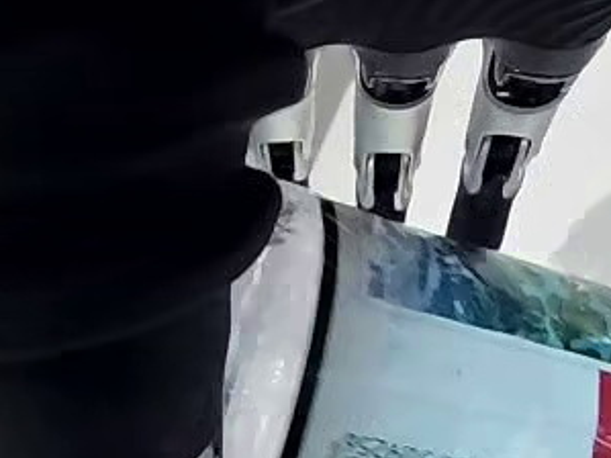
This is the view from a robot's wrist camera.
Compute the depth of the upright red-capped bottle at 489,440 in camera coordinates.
84 millimeters.
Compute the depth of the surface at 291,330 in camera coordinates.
83 millimeters.
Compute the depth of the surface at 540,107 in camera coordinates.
112 millimeters.
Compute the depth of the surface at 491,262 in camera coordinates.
101 millimeters.
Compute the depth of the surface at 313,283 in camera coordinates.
87 millimeters.
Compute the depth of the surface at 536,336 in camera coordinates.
93 millimeters.
